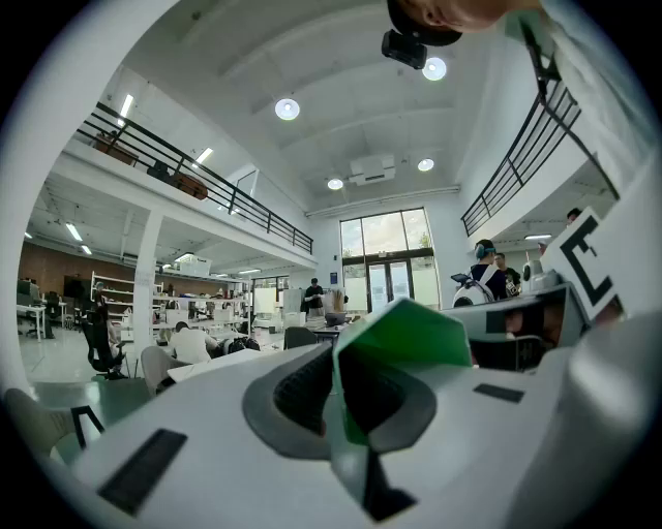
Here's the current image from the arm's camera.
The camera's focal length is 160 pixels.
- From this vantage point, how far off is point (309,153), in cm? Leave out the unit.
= 469.2
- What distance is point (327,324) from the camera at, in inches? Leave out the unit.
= 93.8
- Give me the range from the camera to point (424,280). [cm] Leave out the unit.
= 510.0
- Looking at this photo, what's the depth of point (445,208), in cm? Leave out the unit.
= 504.5
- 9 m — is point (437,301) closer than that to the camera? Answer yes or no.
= Yes.
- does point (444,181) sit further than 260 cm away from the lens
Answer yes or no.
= Yes.
